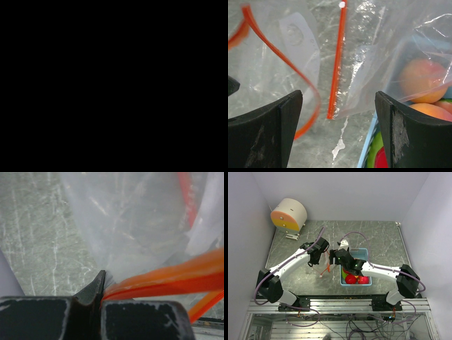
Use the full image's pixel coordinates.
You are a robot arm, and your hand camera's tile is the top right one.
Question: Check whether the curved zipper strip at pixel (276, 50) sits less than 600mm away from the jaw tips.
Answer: Yes.

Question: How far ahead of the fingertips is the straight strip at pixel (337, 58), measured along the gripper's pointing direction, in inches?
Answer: 5.9

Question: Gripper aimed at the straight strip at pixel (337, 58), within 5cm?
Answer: No.

